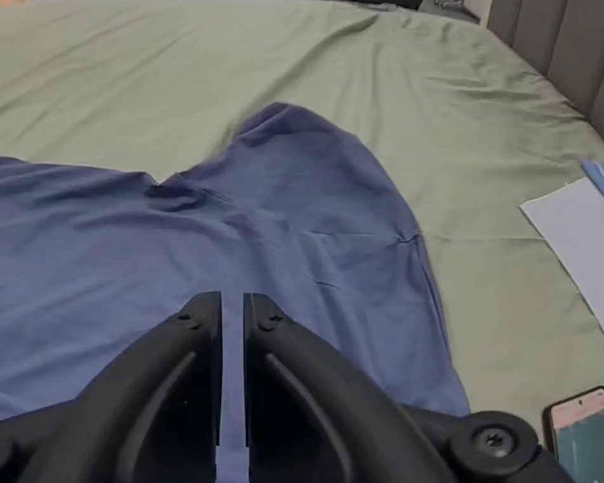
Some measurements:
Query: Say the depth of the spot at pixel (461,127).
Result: ~0.454m
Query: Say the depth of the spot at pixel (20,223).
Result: ~0.251m
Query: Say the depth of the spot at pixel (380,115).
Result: ~0.445m
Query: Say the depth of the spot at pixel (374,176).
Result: ~0.338m
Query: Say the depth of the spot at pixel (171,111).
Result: ~0.395m
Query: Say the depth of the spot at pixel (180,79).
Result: ~0.447m
